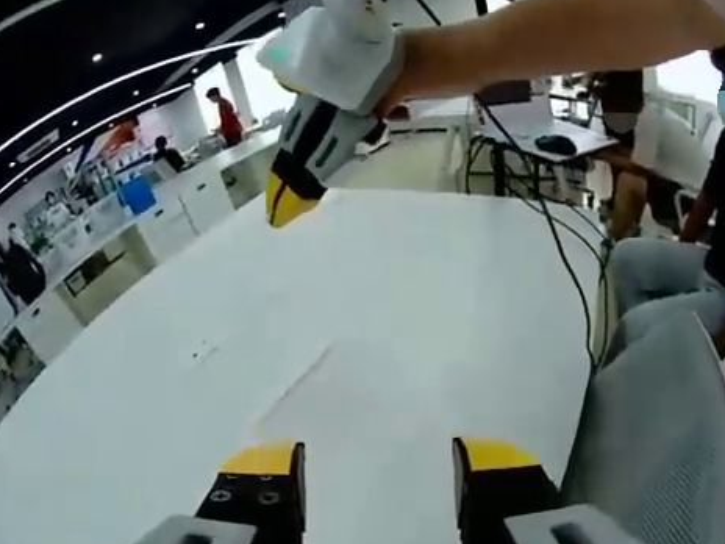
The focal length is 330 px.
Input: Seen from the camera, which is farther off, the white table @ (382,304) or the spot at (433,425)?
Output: The white table @ (382,304)
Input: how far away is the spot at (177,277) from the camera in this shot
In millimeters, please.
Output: Approx. 862 mm
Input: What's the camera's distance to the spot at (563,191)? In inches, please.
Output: Approx. 75.7 in
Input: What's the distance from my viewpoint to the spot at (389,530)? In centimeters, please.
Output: Approx. 25.5 cm
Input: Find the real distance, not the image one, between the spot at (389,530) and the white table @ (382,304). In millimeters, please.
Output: Approx. 363 mm
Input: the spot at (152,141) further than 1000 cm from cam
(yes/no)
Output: No
